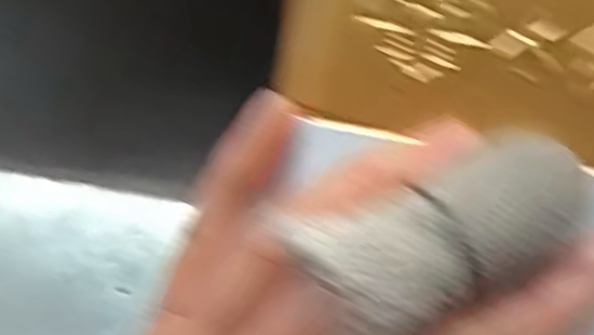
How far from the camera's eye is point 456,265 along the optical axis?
0.151 meters

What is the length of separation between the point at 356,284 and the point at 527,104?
5.9 centimetres

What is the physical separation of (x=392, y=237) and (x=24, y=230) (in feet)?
0.935

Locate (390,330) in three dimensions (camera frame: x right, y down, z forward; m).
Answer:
(0.017, 0.030, 0.148)

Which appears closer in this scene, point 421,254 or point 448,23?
point 421,254

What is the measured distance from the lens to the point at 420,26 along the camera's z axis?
0.173 meters

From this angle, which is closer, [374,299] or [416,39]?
[374,299]

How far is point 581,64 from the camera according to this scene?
0.167 m

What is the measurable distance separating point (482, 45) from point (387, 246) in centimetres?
5.1

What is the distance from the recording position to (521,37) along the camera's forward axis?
0.554 feet

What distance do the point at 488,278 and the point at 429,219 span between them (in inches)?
0.64

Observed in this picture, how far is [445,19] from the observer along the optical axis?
0.563ft

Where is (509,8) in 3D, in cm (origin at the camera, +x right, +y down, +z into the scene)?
(4.5, -3.4, 16.8)

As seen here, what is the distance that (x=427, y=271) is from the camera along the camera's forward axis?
0.149m

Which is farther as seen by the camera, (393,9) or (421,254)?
(393,9)

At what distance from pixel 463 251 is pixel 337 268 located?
0.026 meters

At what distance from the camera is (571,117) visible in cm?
17.0

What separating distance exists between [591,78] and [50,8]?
0.436 metres

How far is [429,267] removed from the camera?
5.88 inches

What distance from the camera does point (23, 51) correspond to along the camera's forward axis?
54.2 centimetres

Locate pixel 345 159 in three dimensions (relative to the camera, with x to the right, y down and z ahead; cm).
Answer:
(1.1, -0.2, 17.8)
